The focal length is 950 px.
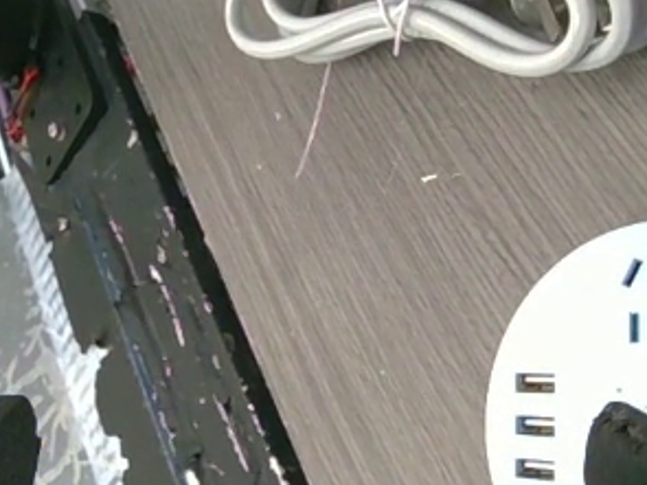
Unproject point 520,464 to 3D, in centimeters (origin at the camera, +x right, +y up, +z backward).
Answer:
(5.5, -6.2, -26.2)

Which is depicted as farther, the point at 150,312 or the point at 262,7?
the point at 150,312

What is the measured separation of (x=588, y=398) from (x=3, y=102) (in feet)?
1.548

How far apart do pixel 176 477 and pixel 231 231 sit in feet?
0.379

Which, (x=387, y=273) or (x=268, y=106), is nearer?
(x=387, y=273)

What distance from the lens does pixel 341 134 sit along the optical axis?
0.376 m

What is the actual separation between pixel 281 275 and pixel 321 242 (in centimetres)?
2.6

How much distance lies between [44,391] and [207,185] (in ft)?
0.578

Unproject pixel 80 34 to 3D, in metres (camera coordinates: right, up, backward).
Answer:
(-0.136, 0.115, -0.536)

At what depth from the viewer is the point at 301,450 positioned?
37.2 centimetres

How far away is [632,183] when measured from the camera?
0.279 metres

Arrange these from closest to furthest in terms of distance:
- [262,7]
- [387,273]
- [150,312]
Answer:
[387,273] < [262,7] < [150,312]

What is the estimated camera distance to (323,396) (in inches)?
14.46

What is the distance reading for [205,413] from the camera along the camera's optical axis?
1.383 feet

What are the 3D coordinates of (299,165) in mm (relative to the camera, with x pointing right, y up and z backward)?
(-10, 31, -393)

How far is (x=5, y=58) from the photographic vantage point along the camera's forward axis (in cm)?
55.0

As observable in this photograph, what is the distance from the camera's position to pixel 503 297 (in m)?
0.309

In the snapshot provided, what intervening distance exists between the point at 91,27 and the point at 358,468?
0.995 ft

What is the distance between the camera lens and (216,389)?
1.373 feet

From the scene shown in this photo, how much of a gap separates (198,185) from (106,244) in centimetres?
8.1

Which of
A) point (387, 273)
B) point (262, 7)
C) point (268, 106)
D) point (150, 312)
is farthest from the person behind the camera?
point (150, 312)

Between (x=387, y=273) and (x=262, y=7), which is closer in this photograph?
(x=387, y=273)

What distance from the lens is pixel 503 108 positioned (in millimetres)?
318
